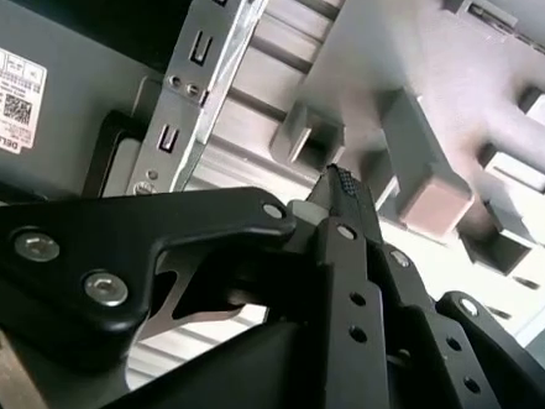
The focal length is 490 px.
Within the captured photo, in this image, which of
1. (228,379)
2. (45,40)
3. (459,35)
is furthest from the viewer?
(459,35)

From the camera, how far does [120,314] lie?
0.07m

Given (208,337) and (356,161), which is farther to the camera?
(208,337)

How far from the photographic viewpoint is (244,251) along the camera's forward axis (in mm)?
110

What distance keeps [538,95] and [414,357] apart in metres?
0.29

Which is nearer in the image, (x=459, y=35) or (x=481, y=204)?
(x=459, y=35)

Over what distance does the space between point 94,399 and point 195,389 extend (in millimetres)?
15

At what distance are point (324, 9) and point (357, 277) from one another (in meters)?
0.27

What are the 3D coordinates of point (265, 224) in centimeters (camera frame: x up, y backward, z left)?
(-0.5, -11.1, 0.2)

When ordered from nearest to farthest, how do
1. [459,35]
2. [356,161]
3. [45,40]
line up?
1. [45,40]
2. [459,35]
3. [356,161]

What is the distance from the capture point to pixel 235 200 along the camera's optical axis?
0.12 m

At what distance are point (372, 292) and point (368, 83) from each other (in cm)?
26.5

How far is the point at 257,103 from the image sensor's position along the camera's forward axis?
36.0cm

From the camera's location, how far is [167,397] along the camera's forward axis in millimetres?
66

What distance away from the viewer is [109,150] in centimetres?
20.0

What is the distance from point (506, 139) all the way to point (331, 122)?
128mm

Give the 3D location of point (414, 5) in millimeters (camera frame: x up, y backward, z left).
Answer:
(127, -313, -91)

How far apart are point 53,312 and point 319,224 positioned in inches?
2.76

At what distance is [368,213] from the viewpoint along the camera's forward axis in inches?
5.63

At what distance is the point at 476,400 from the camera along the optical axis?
0.08 m

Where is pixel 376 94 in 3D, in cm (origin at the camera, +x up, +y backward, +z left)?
(7.7, -34.3, -7.3)

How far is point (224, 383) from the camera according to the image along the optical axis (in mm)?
72
